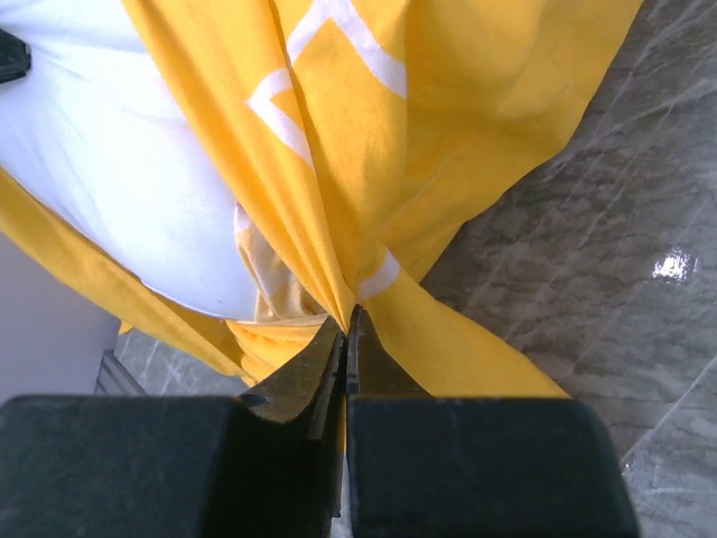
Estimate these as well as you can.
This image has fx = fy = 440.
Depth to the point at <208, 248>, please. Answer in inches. 6.2 in.
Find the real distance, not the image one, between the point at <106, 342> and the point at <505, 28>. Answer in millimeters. 709 mm.
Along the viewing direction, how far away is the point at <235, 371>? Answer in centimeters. 21.5 cm.
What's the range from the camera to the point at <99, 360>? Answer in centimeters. 65.7 cm.
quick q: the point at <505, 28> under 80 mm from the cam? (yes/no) No.
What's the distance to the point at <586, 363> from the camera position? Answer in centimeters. 21.1 cm.
